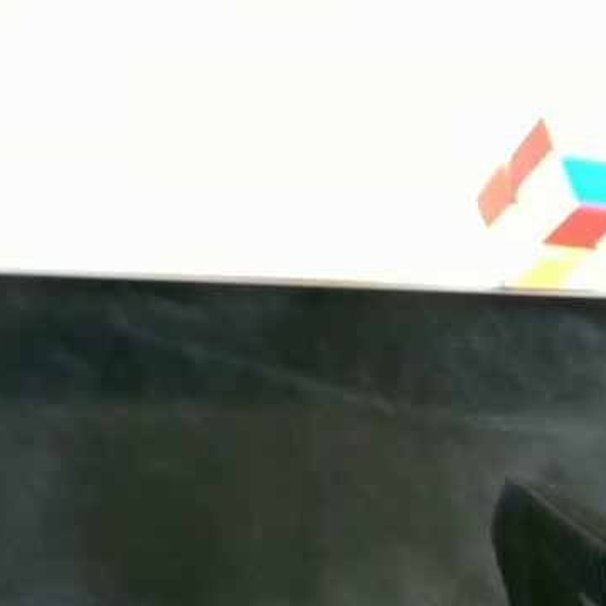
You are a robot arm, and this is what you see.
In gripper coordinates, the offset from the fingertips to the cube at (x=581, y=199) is 11.7 centimetres right, 1.8 centimetres up and 11.2 centimetres forward.
